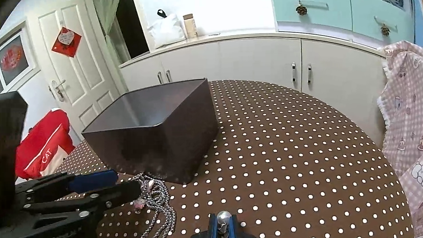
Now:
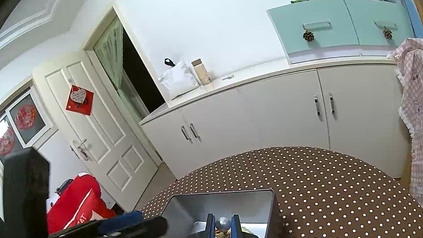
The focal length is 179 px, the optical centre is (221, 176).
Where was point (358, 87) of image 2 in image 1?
[340, 66]
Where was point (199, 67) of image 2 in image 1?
[189, 21]
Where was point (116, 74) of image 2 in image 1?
[107, 21]
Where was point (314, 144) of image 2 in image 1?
hidden
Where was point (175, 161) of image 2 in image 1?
hidden
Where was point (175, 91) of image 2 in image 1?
[160, 40]
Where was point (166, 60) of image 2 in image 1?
[159, 11]
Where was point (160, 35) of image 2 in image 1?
out of view
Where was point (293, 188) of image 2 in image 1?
[236, 106]
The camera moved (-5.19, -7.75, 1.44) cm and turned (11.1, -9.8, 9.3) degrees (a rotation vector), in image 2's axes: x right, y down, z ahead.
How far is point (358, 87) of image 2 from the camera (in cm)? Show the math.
Same point in image 1: (340, 66)
Lens distortion: too large to triangulate
Depth: about 50.5 cm
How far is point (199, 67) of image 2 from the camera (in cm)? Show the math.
Same point in image 1: (189, 21)
Lens distortion: too large to triangulate
Depth: about 104.5 cm
